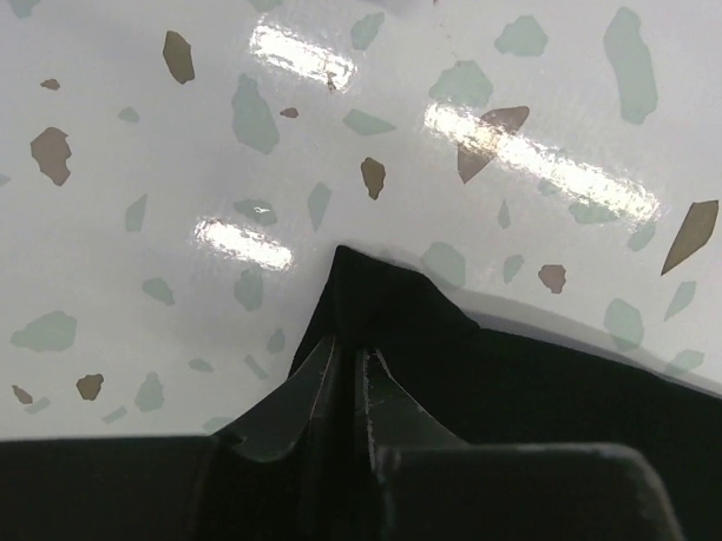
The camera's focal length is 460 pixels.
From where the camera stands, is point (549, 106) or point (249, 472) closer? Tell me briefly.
Going with point (249, 472).
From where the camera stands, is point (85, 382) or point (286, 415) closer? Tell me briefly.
Going with point (286, 415).
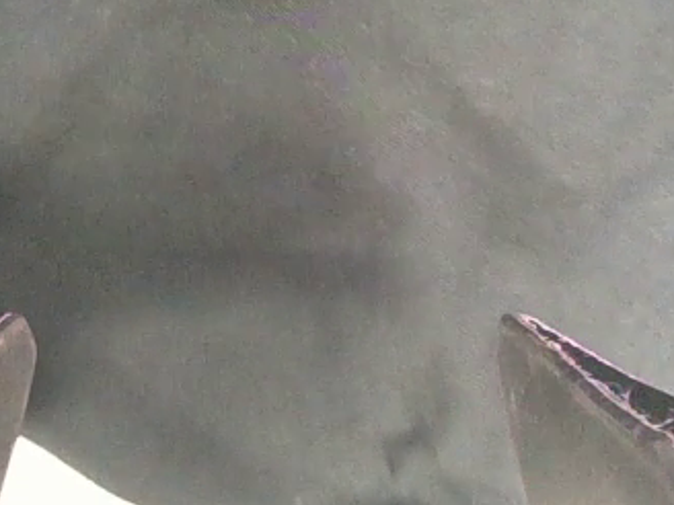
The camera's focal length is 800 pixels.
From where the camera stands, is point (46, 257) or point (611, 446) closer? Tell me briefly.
Going with point (611, 446).
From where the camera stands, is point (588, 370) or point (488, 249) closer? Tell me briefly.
Going with point (588, 370).
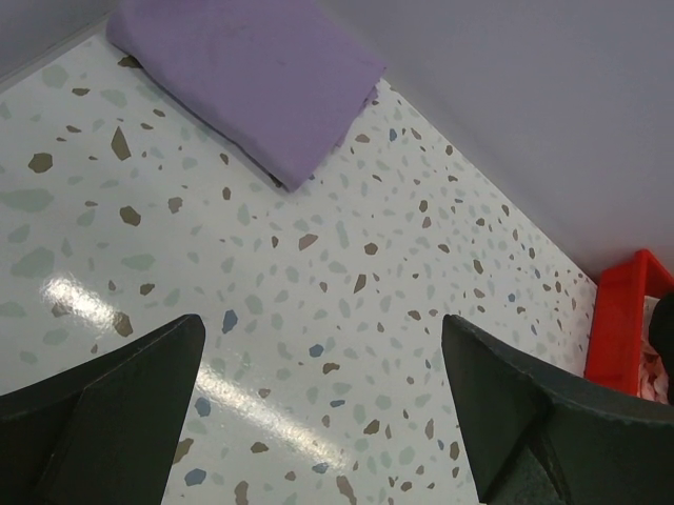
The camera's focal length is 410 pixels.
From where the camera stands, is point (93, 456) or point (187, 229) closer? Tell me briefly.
Going with point (93, 456).
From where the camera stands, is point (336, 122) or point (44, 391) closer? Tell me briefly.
Going with point (44, 391).
